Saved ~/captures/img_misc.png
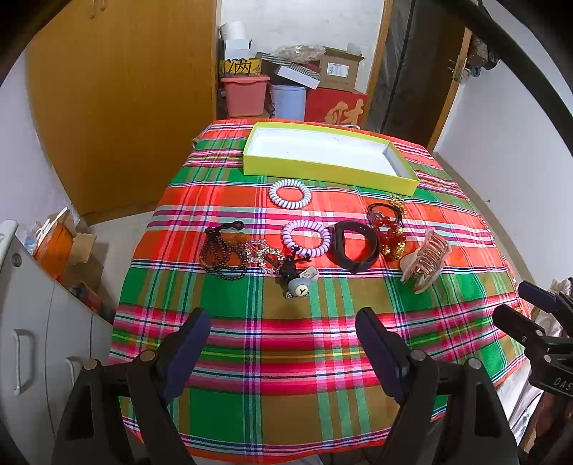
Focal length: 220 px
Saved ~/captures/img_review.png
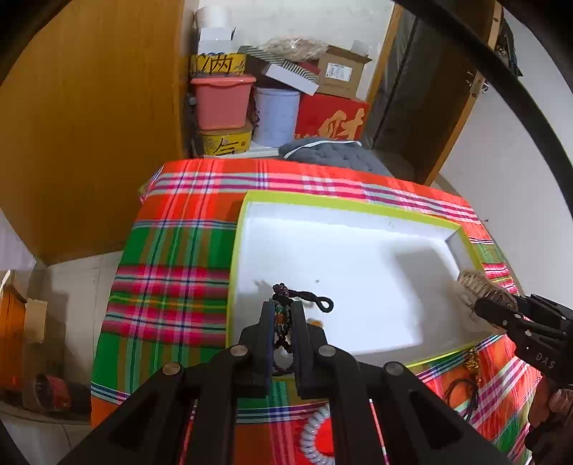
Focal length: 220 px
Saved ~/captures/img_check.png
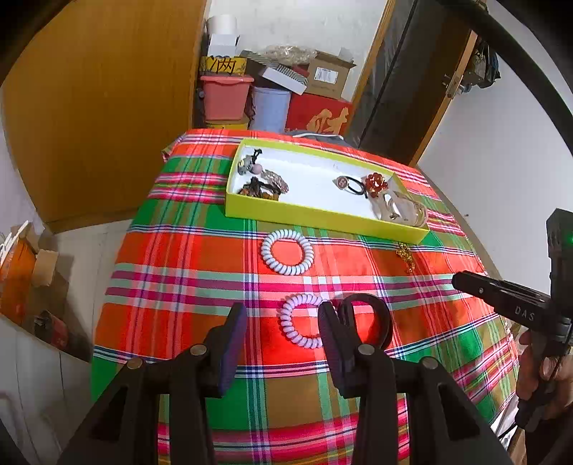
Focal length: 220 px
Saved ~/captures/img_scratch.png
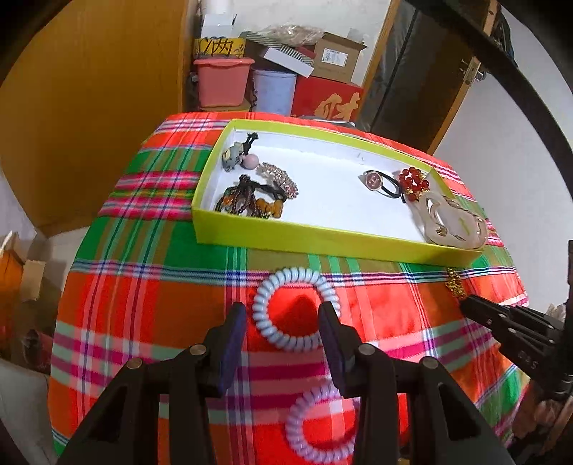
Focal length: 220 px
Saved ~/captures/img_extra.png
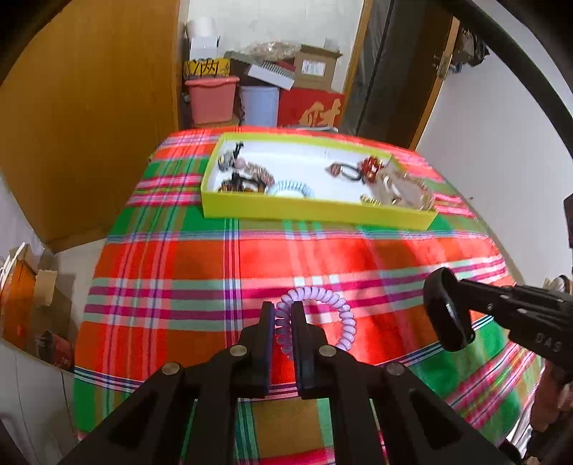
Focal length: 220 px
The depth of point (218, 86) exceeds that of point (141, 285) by 50.6 centimeters.
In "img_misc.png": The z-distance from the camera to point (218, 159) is 33.4 centimeters.
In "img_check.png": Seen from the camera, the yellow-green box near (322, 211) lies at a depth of 23.7 centimeters.
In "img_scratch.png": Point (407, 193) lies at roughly 23.2 centimeters from the camera.
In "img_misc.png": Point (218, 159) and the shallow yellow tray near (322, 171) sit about 17.4 centimeters from each other.
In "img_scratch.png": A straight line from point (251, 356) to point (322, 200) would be 14.5 centimeters long.
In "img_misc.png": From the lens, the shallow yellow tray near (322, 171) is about 29.6 centimeters away.
